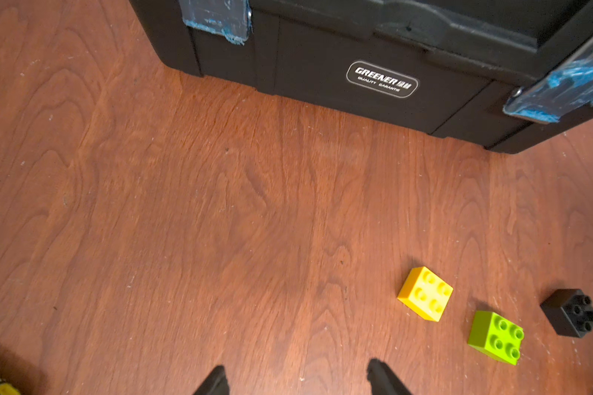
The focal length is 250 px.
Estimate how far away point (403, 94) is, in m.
0.215
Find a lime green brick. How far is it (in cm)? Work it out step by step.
Location: (497, 335)
Edges: (488, 355), (505, 318)
Apparent span = √((505 - 488)² + (355 - 318)²) = 41 px
True span ≈ 3.4 cm
Depth = focal length · true span / apparent span = 250 · 3.4 / 41 = 20.7 cm
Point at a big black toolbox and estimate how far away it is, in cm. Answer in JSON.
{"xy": [416, 64], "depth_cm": 18.3}
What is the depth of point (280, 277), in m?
0.216
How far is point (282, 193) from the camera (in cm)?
23.1
